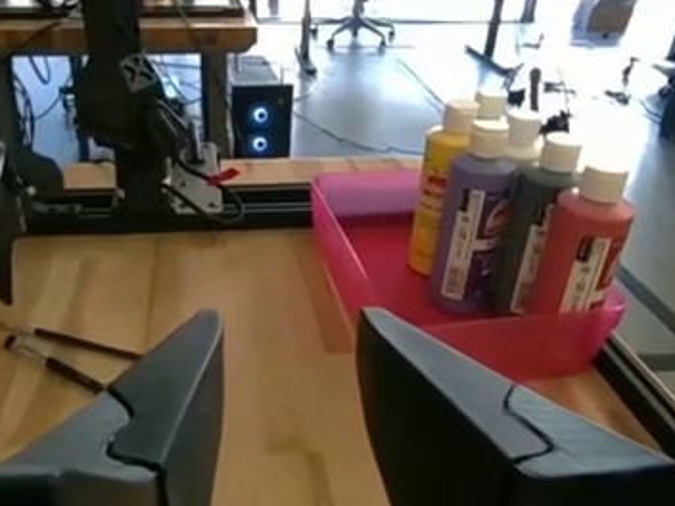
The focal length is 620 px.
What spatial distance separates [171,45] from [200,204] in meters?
0.968

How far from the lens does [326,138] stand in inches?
121.27

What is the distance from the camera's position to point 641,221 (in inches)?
104.55

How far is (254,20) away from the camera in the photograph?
5.161ft

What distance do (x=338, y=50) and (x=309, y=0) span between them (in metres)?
0.735

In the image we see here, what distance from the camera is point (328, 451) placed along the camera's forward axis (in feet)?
1.371

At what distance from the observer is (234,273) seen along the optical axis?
59.0cm

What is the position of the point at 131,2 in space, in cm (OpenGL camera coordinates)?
(-18.4, 22.4, -53.0)

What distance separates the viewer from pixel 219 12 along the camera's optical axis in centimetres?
159.2

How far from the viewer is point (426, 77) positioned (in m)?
4.111

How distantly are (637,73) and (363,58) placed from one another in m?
1.737

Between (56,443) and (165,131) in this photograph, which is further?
(165,131)

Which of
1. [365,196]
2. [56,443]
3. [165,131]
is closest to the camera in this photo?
[56,443]

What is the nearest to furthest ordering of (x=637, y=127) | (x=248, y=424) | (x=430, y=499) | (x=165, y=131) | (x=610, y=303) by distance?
(x=430, y=499) → (x=248, y=424) → (x=610, y=303) → (x=165, y=131) → (x=637, y=127)

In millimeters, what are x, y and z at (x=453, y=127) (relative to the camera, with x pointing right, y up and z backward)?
(94, 105, -539)

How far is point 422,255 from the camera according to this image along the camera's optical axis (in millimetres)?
594

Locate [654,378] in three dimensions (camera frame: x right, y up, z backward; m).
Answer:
(0.226, -0.090, -0.491)

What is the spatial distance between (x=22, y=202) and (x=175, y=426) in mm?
399

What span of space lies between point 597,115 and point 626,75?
0.534 meters

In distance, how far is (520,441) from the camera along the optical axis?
6.6cm

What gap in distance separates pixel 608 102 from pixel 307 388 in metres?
4.033

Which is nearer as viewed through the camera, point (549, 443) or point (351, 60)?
point (549, 443)

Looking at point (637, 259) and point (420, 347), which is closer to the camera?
point (420, 347)
